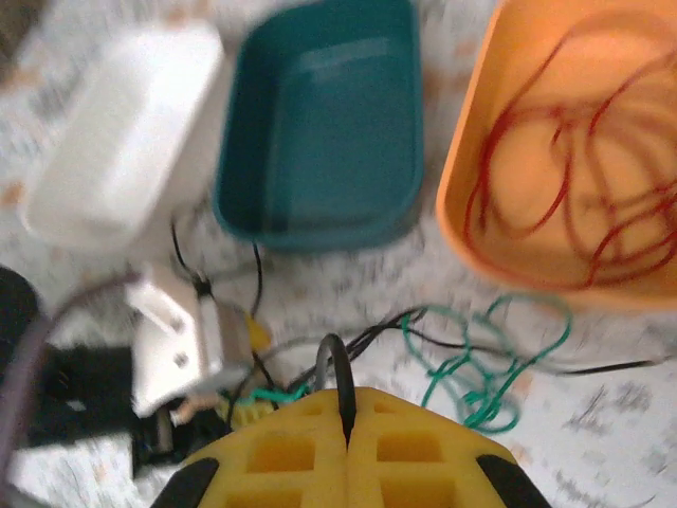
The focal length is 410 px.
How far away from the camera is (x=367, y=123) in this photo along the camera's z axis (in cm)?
38.0

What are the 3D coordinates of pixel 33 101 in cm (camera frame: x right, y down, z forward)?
(-43.0, -21.3, 57.0)

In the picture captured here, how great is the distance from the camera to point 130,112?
0.467 meters

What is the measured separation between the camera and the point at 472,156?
1.014 feet

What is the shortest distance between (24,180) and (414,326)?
51.7 centimetres

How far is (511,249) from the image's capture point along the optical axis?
30.1 cm

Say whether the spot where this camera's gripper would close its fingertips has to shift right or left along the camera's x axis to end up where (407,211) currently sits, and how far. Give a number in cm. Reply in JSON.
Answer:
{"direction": "right", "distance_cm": 4.2}

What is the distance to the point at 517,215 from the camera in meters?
0.308

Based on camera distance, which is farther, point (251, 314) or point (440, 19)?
point (440, 19)

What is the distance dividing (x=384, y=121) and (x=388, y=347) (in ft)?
0.663

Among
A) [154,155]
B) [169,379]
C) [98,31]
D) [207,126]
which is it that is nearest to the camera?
[169,379]

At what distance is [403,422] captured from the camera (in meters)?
0.074

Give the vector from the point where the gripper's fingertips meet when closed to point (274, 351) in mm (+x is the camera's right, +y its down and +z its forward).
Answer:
(-55, 43, 240)

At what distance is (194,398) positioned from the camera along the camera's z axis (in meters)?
0.236

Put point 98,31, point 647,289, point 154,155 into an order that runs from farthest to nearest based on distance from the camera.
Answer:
point 98,31 → point 154,155 → point 647,289

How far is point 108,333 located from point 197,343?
0.238m

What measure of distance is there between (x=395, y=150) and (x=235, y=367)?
23.2 centimetres

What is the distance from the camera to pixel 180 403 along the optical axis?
24.1 cm

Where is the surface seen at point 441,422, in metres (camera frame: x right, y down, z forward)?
(0.018, 0.030, 0.074)

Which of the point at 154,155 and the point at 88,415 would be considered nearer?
the point at 88,415

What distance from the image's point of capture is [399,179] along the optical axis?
1.148ft

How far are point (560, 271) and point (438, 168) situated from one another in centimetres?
12.5

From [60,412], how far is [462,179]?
0.939 ft

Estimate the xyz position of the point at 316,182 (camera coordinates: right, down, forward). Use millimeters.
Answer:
(-22, -64, 375)

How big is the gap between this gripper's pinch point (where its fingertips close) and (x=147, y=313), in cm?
15.1

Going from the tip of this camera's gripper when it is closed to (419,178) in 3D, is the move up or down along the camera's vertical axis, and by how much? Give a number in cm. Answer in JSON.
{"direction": "up", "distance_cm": 8.5}

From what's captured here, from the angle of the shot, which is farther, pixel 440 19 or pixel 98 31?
pixel 98 31
